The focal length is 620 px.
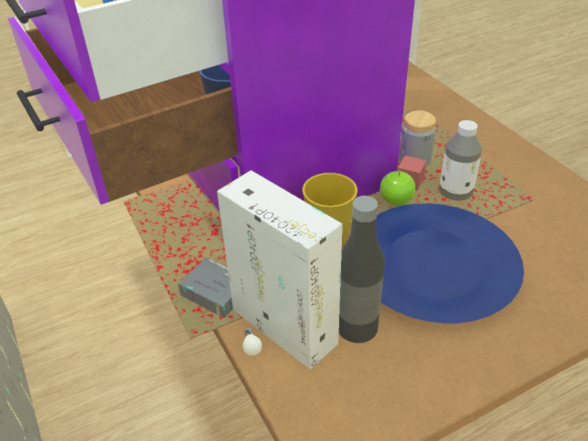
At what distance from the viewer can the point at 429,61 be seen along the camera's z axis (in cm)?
281.4

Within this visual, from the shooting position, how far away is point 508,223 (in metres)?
1.059

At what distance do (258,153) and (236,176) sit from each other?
2.28 inches

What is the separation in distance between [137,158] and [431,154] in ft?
1.871

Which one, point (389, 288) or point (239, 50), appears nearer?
point (239, 50)

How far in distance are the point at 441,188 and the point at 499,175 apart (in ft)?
0.420

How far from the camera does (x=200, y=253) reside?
1.022m

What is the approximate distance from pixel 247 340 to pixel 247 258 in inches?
4.87

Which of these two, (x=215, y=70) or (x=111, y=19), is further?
(x=215, y=70)

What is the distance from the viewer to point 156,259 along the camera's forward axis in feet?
3.323

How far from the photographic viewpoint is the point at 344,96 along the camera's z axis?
37.50 inches

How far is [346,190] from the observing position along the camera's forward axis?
0.999m

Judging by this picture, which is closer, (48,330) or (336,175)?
(336,175)

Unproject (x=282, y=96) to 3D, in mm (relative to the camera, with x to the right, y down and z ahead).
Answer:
(-16, -177, 887)

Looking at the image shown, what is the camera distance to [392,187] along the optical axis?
1.063 m

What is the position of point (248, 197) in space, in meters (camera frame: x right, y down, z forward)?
(-0.056, -0.028, 0.766)

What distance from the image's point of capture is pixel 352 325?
2.811 ft

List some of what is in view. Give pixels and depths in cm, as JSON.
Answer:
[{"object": "bulb", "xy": [251, 343], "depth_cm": 85.3}, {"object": "box", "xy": [282, 265], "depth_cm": 75.6}, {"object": "bottle", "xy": [460, 163], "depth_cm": 105.2}]
